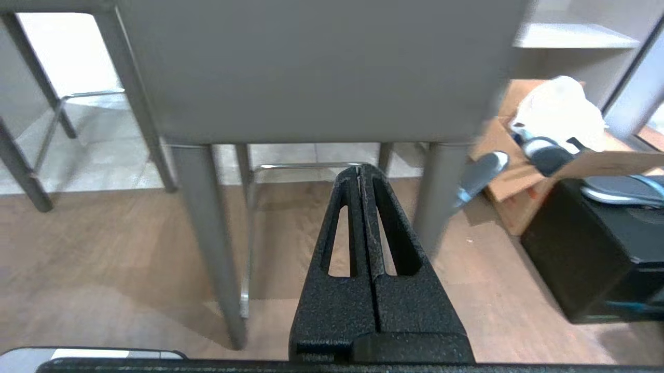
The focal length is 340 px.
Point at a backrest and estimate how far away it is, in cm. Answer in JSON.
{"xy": [266, 70], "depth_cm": 31.8}
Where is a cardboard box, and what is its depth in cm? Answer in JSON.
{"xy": [517, 190], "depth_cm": 86.8}
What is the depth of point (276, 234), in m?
0.95
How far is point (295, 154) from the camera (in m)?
1.23
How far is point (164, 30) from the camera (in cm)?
28.4
